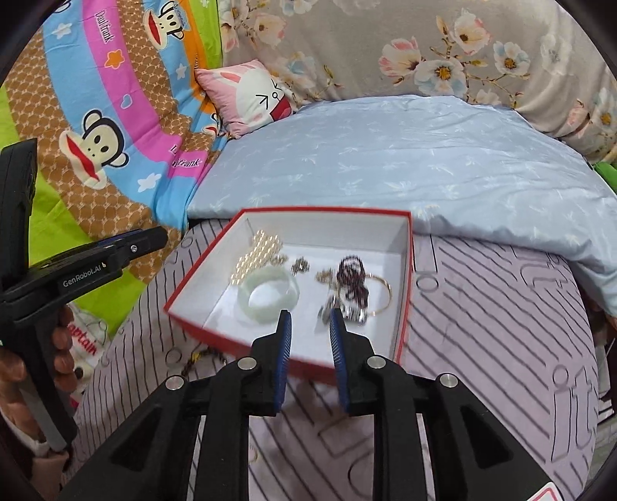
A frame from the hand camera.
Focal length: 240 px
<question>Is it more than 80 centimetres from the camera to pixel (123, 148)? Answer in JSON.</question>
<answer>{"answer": false}</answer>
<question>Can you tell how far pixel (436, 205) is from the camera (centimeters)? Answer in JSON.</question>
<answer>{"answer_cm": 28.3}</answer>
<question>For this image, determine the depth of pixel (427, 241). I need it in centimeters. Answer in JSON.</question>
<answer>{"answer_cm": 29.3}</answer>
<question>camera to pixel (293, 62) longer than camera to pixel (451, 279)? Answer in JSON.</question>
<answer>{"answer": true}</answer>
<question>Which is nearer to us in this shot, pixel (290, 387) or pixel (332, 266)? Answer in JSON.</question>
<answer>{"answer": "pixel (290, 387)"}</answer>
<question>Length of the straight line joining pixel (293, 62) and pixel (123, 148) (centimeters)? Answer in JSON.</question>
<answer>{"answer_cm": 78.6}</answer>
